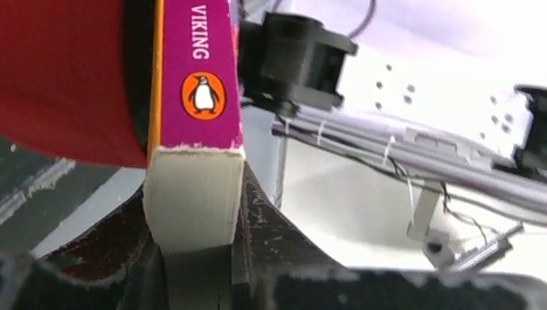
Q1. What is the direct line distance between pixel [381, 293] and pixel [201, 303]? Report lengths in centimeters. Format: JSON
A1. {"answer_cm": 6.7}

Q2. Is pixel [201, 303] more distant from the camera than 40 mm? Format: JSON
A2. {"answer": true}

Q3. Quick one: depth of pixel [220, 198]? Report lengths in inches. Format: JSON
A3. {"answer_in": 3.1}

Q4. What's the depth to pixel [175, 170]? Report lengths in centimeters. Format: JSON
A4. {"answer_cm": 7.5}

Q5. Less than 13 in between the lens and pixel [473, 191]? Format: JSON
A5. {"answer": false}

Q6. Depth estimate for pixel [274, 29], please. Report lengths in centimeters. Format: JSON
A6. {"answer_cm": 43.6}

